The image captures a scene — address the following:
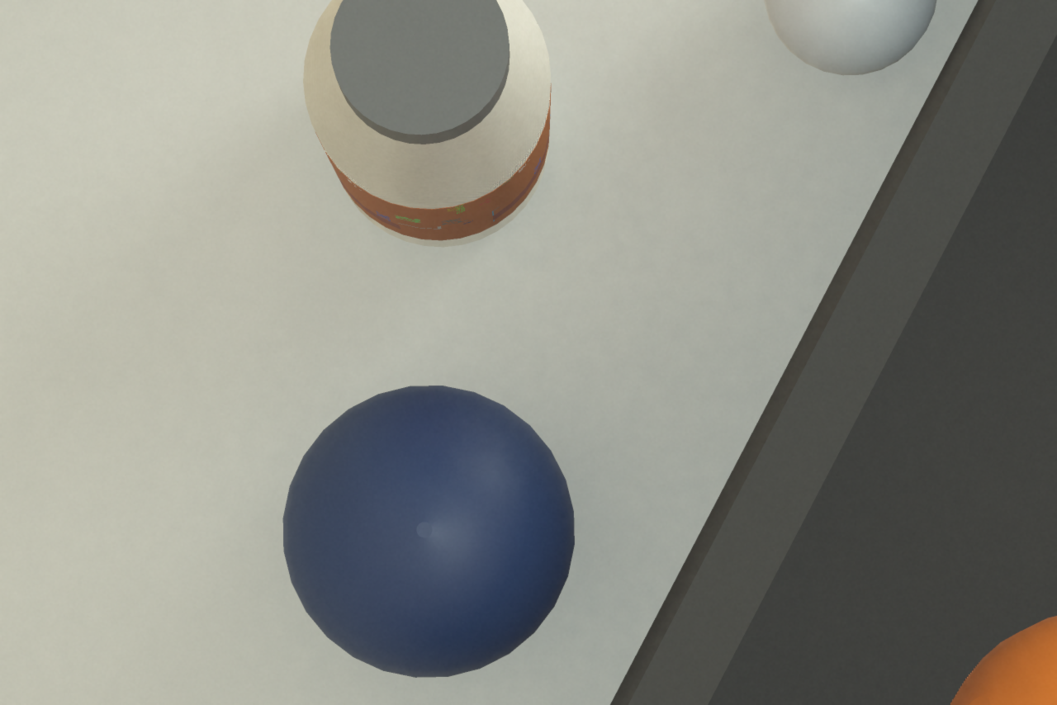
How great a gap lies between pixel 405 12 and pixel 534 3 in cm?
12.8

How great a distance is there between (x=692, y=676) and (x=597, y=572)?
0.079m

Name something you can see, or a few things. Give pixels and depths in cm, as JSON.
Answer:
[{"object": "bottle", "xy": [432, 112], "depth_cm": 56.2}]

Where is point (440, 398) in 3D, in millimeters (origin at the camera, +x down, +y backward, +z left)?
(9, -643, 17)

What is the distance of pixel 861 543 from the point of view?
67.9cm

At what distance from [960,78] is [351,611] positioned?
0.151 m

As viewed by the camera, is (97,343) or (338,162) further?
(97,343)

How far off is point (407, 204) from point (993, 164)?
140mm

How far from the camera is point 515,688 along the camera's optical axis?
0.680m

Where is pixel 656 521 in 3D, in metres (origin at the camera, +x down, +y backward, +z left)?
(0.034, -0.682, -0.026)

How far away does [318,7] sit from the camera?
0.689m

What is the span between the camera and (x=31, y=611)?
68.1 cm

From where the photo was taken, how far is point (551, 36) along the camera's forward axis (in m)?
0.688

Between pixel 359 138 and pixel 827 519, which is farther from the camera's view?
pixel 827 519

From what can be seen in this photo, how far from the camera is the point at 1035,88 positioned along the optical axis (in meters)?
0.684

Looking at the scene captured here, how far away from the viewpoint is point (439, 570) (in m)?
0.626

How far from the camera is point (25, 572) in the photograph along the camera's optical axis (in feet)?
2.236
